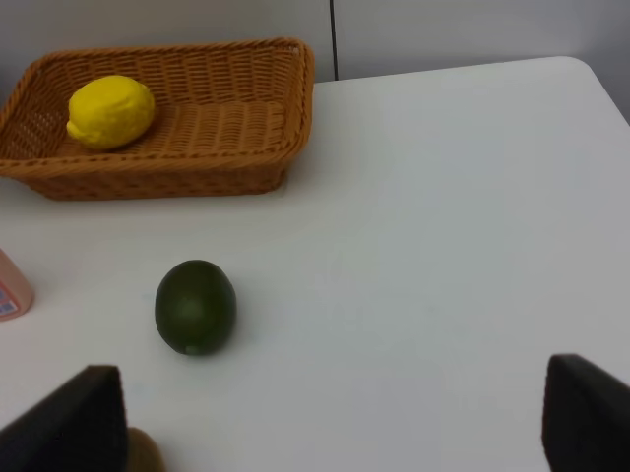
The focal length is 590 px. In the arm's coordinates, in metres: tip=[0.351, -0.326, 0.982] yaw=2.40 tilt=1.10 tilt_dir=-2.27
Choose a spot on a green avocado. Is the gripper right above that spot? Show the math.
Green avocado: pixel (195, 306)
Going straight down, the gripper lands: below the picture
Gap right in the picture ≈ -0.101 m
Gap up in the picture ≈ 0.176 m
Picture right, in the arm's axes = (cos(yaw), sin(yaw)) = (cos(2.40), sin(2.40)) = (-0.737, 0.675)
Picture up, in the arm's axes = (-sin(yaw), cos(yaw)) = (-0.675, -0.737)
Move = gap right · picture right + gap up · picture up = -0.101 · (-0.737, 0.675) + 0.176 · (-0.675, -0.737) = (-0.044, -0.198) m
Goal = tip + move = (0.351, -0.326) + (-0.044, -0.198) = (0.307, -0.524) m
Length of the move = √((-0.044)² + (-0.198)²) = 0.203 m
Lined up (within 0.02 m)? 0.203 ≥ 0.02, so no
